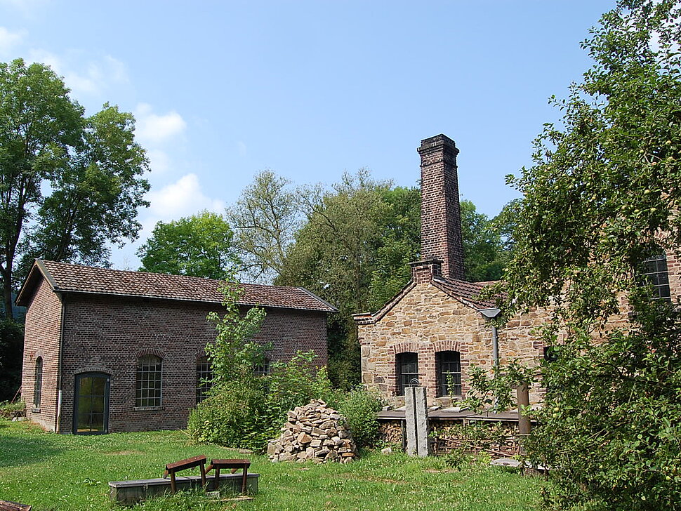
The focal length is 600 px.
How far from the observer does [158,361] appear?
2108cm

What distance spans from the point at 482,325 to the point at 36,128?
91.4ft

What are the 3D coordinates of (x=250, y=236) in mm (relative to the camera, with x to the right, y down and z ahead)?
(-5777, -1236, 38125)

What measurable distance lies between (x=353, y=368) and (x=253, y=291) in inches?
251

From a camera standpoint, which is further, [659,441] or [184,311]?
[184,311]

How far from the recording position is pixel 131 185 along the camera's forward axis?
116 feet

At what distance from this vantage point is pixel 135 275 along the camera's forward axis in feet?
73.1

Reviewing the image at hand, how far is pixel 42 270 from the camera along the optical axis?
20000 mm

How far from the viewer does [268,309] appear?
2381cm

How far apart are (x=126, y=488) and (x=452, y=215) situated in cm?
1161

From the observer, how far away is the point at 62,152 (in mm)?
32375

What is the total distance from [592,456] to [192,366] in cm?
1836

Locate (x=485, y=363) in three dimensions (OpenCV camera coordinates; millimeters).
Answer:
(3717, 2763, 15266)

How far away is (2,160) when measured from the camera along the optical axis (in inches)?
1203

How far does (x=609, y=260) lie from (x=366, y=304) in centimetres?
2433

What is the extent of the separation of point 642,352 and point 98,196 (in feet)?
104

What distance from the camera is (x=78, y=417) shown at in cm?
1927

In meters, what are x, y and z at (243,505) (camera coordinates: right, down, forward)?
(-1.40, 3.61, 8.59)

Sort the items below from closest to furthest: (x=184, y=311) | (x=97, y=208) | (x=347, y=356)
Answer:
(x=184, y=311) → (x=347, y=356) → (x=97, y=208)

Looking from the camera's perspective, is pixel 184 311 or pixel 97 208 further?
pixel 97 208

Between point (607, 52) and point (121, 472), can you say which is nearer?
point (607, 52)

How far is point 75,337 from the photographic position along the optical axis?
19.3m

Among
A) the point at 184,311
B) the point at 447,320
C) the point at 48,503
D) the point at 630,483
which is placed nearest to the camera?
the point at 630,483
